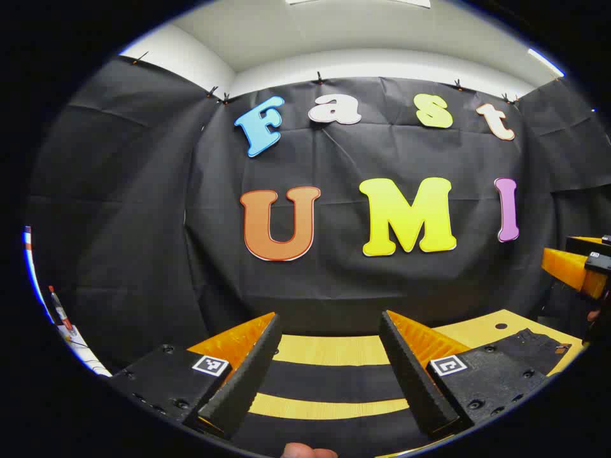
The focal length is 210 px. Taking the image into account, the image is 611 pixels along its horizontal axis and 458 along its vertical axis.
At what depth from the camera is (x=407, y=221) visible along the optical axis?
0.637 meters

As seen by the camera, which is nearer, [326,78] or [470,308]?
[470,308]

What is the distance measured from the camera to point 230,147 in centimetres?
84.7

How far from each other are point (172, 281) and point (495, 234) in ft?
4.381

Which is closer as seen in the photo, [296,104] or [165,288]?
[165,288]

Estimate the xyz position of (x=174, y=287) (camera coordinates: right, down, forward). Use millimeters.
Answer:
(-563, 269, 693)

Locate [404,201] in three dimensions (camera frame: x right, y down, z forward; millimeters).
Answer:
(343, -113, 644)

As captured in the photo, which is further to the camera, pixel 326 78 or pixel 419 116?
pixel 326 78

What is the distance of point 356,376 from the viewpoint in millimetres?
399

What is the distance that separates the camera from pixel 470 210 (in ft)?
1.917

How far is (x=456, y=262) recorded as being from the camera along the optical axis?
0.579m

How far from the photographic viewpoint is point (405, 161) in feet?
2.153

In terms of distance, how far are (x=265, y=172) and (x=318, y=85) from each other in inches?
24.17

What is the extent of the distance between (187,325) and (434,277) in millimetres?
1028

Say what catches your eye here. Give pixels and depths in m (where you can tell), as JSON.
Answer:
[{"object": "black cloth wall", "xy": [336, 274], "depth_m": 0.676}, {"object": "marker", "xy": [59, 310]}, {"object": "light wooden table", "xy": [330, 350], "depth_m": 0.577}, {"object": "small tag", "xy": [560, 350]}]

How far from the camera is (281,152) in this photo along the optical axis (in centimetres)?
79.1

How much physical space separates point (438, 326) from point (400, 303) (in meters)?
0.219

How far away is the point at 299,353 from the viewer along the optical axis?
55.9cm
